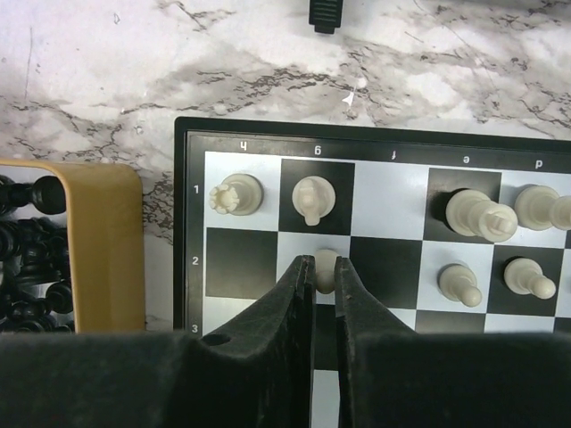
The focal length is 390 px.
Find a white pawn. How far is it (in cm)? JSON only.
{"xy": [527, 281], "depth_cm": 16.1}
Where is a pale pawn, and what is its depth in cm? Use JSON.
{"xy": [456, 281], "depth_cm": 16.3}
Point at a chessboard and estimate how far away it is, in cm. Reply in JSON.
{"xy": [396, 171], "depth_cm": 16.6}
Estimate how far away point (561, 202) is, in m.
0.141
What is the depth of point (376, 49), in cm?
17.6
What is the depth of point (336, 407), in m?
0.180
